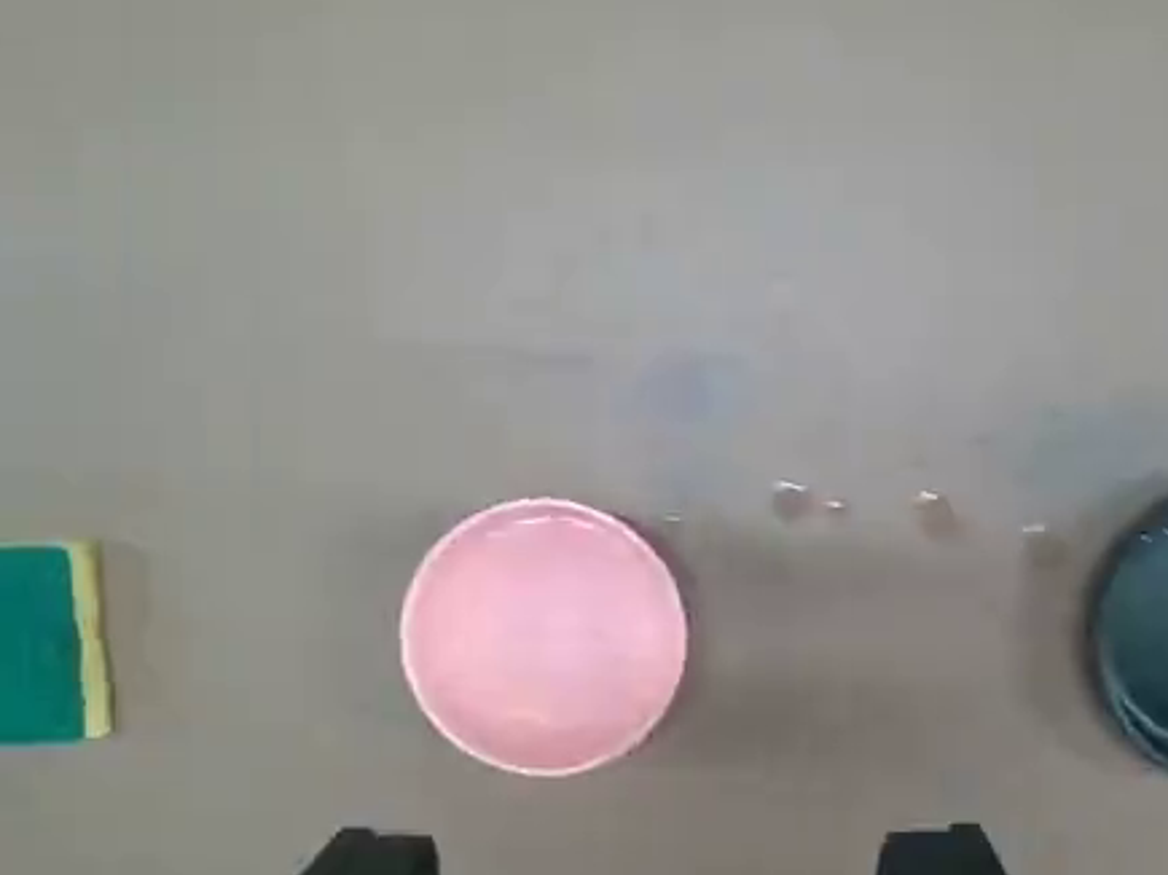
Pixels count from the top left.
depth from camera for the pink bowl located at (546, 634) 53 cm
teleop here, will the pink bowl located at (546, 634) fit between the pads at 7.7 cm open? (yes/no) no
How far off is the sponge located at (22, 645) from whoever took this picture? 53 cm
